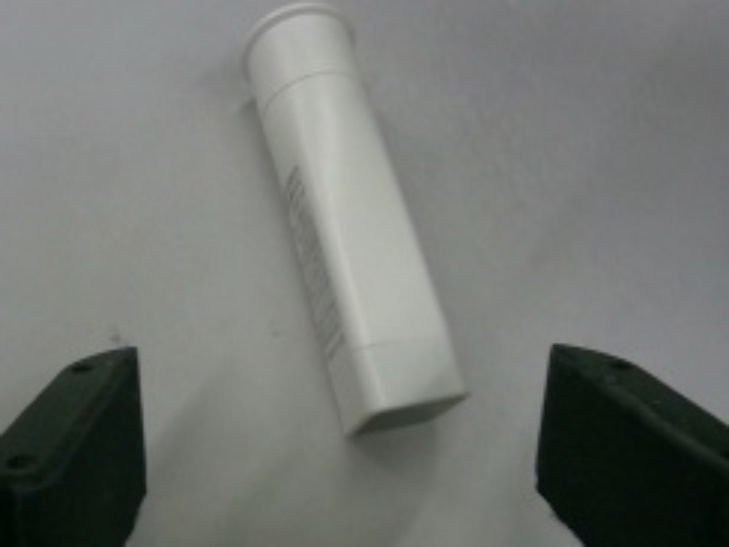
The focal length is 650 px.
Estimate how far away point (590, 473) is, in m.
0.087
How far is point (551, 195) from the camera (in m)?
0.164
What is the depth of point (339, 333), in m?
0.120
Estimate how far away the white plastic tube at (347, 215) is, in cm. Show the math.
Actual size ≈ 2.2 cm
Endpoints: (295, 230), (401, 200)
Apparent size = √((401 - 295)² + (230 - 200)²) = 110 px
Depth = focal length · actual size / apparent size = 650 · 2.2 / 110 = 13.0 cm
